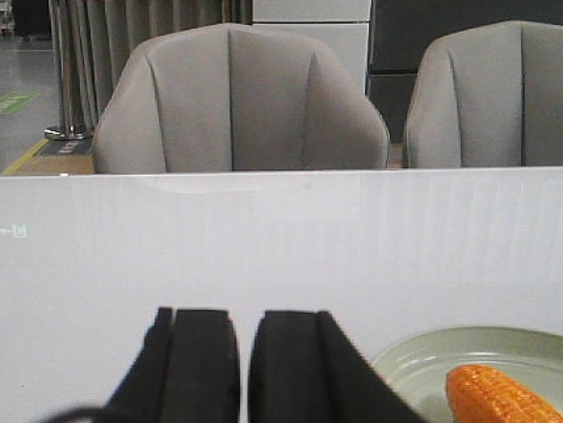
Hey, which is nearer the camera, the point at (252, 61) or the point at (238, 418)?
The point at (238, 418) is the nearer one.
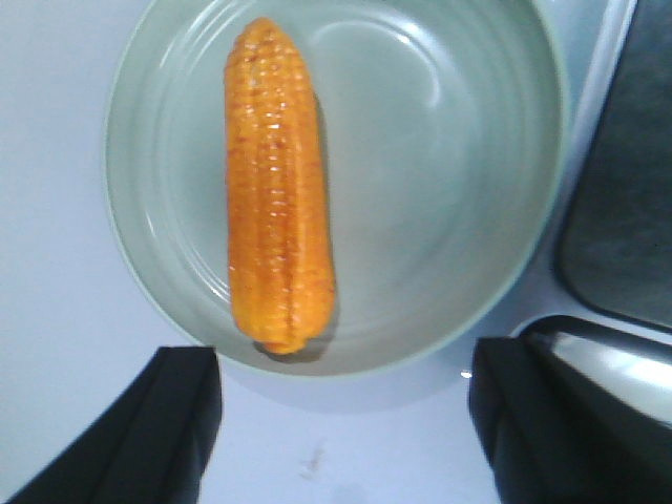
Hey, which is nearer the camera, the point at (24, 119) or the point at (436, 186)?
The point at (436, 186) is the nearer one.
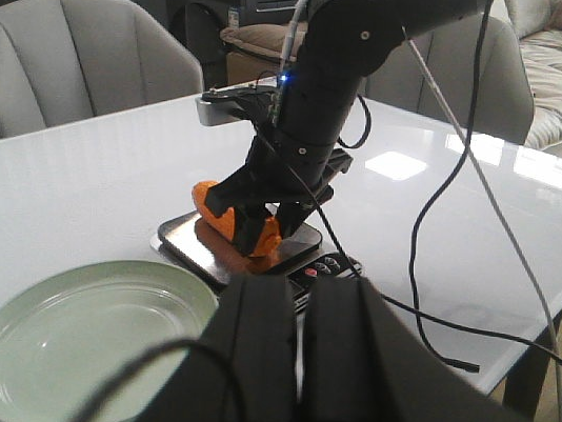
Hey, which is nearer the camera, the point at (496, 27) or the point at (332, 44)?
The point at (332, 44) is the nearer one.
